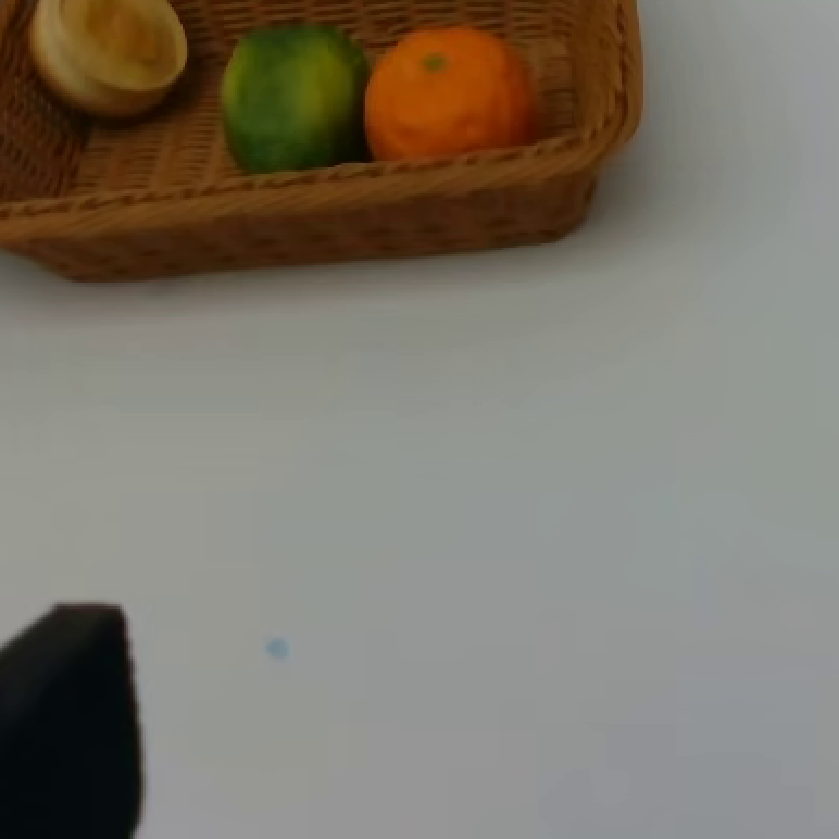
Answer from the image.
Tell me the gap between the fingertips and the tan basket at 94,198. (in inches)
17.3 in
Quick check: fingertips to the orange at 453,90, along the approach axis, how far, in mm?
423 mm
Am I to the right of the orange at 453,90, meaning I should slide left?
yes
